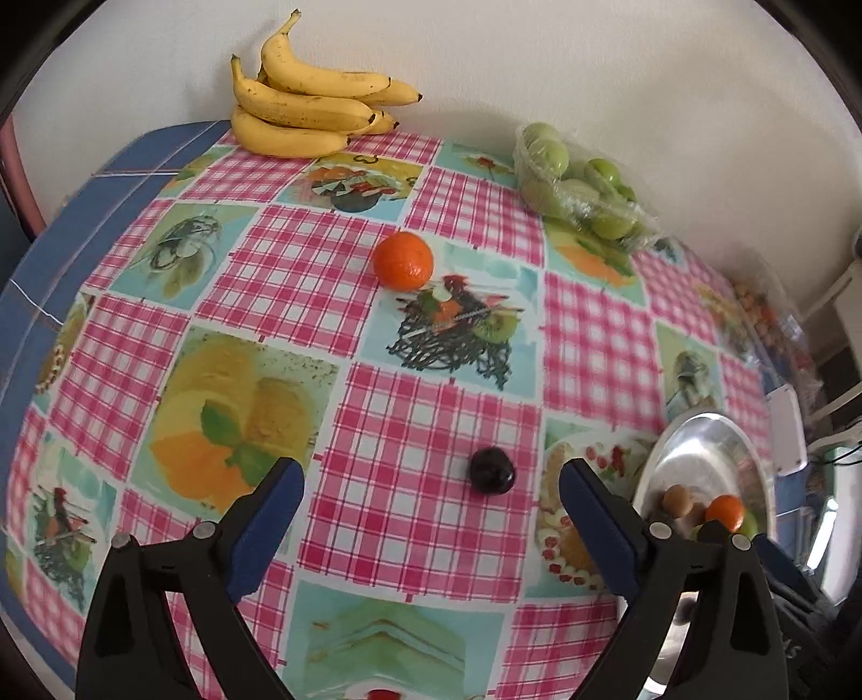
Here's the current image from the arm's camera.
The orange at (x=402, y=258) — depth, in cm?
~19.8 cm
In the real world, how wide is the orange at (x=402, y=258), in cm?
~3.8 cm
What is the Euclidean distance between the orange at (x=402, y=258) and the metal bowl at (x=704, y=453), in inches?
~11.6 in
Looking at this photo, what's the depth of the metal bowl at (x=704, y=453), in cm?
~20.9 cm
